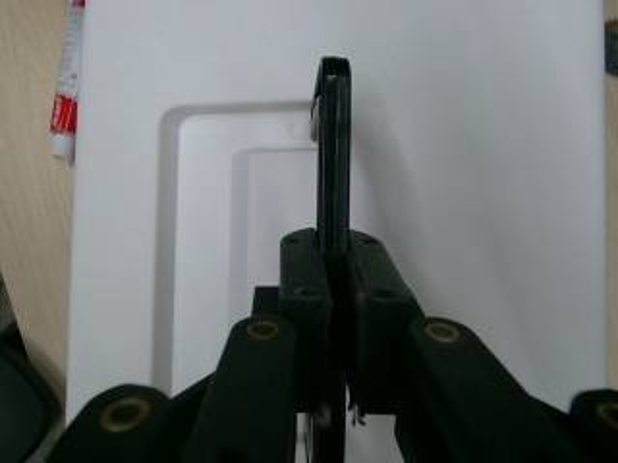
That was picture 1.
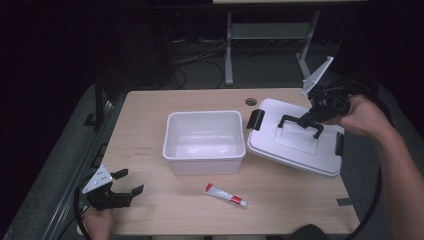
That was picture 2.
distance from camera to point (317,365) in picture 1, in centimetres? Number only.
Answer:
7.8
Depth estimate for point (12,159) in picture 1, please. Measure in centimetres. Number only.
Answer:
31.1
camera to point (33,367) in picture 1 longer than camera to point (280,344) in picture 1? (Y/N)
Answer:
Y.
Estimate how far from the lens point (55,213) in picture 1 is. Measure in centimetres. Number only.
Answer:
31.0
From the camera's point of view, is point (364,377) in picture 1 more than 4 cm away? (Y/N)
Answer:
Y.
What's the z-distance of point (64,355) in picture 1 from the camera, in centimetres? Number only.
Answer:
30.3
